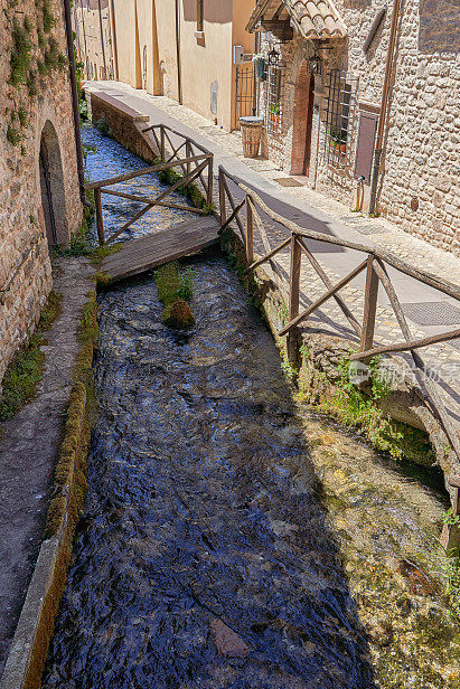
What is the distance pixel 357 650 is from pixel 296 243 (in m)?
4.34

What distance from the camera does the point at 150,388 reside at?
739 cm

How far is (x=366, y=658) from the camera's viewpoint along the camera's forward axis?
423 centimetres

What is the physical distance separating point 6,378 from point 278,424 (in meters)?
2.72

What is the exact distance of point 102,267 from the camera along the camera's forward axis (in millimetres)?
9737

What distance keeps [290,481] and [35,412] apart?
94.2 inches

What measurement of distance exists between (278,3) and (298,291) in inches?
320

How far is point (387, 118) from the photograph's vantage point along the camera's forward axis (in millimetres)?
10582

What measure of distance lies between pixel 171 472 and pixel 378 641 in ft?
7.90

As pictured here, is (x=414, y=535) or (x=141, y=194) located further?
(x=141, y=194)

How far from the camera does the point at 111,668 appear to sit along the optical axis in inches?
162

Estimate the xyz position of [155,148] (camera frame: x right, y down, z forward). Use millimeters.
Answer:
(-1946, -5084, 17180)

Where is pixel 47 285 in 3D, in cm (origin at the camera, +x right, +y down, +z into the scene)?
(-223, -72, 802)

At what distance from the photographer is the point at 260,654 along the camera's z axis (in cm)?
427

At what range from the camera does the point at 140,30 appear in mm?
28159

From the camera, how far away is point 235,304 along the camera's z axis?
9.43 metres

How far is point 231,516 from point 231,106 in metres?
15.5

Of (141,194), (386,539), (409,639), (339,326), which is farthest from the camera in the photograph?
(141,194)

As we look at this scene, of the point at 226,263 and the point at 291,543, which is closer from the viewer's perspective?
the point at 291,543

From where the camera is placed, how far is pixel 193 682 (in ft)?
13.3

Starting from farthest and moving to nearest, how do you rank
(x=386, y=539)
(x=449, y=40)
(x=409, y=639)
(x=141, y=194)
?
1. (x=141, y=194)
2. (x=449, y=40)
3. (x=386, y=539)
4. (x=409, y=639)

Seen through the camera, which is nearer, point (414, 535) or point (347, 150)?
point (414, 535)

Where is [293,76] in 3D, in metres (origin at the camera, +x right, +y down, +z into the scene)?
(1.34, -5.61, 13.96)
